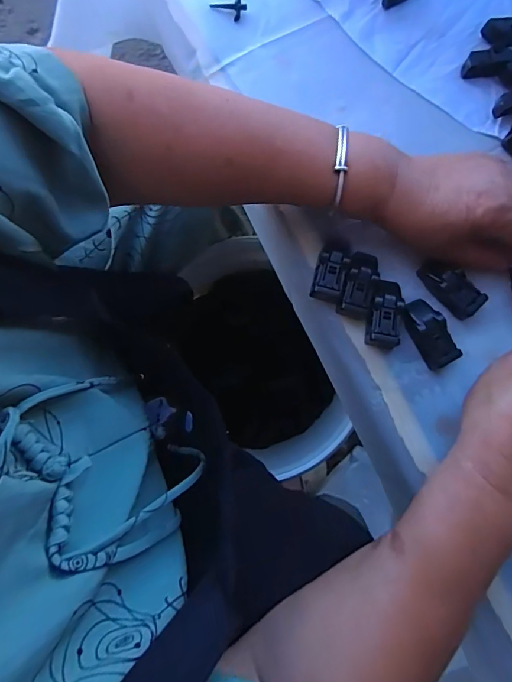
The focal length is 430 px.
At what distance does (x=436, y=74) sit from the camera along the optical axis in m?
0.33

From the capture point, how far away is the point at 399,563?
0.27 meters

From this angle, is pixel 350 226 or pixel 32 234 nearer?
pixel 32 234

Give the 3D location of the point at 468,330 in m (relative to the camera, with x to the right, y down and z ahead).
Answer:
(0.164, -0.013, 0.312)

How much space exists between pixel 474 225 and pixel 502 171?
4.1 cm

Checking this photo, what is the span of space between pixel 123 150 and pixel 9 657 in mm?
237

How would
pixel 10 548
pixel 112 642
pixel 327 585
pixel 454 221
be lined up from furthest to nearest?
1. pixel 327 585
2. pixel 454 221
3. pixel 112 642
4. pixel 10 548

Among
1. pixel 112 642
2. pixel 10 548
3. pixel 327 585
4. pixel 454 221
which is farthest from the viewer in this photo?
pixel 327 585

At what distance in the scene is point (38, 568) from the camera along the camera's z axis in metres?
0.22

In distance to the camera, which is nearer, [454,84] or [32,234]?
[32,234]

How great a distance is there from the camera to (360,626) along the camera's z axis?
267mm

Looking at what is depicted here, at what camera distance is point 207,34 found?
13.14 inches

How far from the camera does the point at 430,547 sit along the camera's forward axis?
0.860 ft

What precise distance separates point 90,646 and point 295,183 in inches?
10.35

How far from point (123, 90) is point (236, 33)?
17.1 cm

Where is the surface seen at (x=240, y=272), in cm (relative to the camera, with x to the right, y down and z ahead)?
(-1.8, -12.1, 66.4)

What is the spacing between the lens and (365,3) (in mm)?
328

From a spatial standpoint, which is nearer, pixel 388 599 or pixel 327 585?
pixel 388 599

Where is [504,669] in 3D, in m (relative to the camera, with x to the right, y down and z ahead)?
(0.173, 0.215, 0.316)

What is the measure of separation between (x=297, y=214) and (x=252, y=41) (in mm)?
160

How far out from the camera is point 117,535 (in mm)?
250

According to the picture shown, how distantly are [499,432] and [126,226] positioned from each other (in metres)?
0.35

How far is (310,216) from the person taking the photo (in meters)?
0.32
